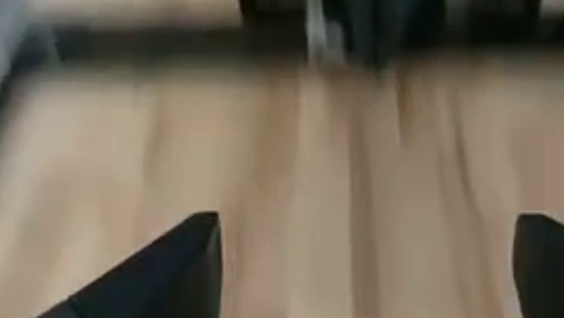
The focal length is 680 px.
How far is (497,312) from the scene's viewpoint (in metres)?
0.462

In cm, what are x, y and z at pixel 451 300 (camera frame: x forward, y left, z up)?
(47.2, -11.7, -9.7)

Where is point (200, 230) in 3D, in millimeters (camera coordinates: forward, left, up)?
(100, 12, -10)

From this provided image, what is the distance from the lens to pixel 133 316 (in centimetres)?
7.2

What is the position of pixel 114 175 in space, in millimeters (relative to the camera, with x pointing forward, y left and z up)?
(604, 146, -14)

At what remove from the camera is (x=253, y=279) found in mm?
506

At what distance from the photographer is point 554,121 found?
1.955ft

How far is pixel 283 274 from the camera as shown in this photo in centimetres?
50.4

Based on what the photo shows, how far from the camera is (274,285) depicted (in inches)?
19.60

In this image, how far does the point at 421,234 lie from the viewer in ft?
1.711

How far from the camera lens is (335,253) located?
0.514 meters

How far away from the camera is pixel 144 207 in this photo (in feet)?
1.889

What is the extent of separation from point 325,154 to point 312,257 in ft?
0.361
